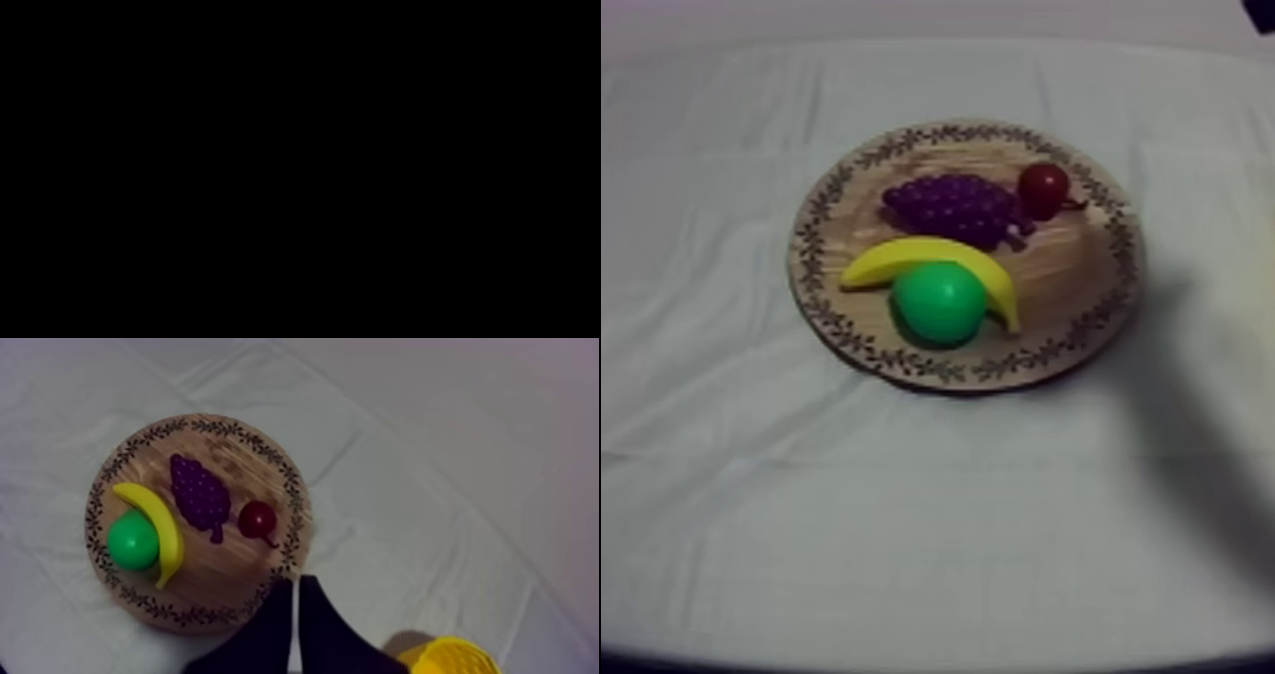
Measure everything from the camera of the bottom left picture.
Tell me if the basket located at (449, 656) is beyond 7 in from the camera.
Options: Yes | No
Yes
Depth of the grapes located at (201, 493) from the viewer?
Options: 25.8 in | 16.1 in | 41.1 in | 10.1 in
16.1 in
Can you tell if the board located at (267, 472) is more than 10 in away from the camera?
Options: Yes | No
Yes
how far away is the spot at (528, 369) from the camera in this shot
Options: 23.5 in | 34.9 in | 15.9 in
15.9 in
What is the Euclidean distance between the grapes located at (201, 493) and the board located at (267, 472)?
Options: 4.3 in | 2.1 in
4.3 in
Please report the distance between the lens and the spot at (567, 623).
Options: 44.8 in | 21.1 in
21.1 in
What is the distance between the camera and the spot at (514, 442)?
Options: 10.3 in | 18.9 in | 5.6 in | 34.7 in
18.9 in
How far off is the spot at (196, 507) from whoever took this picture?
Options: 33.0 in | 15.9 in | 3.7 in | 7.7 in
15.9 in
